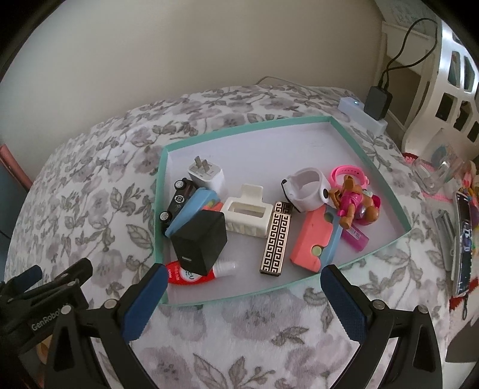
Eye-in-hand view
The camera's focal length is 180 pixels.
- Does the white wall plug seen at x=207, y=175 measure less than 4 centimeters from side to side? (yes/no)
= Yes
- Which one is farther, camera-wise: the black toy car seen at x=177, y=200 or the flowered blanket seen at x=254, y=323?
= black toy car
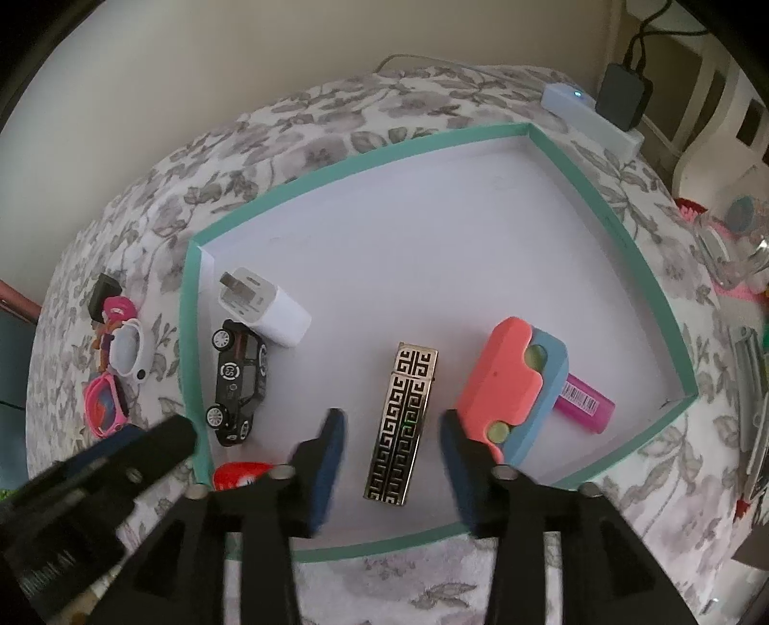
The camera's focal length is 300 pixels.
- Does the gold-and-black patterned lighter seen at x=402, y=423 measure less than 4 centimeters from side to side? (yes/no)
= Yes
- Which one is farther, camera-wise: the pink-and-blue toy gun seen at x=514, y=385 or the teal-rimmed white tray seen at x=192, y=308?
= teal-rimmed white tray
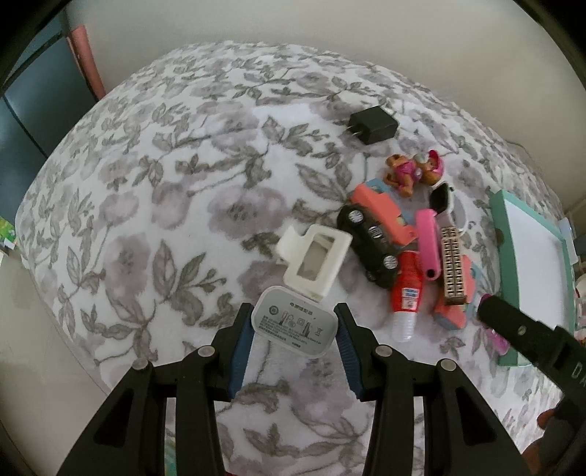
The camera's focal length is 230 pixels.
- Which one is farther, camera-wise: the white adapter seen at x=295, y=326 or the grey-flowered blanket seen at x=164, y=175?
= grey-flowered blanket
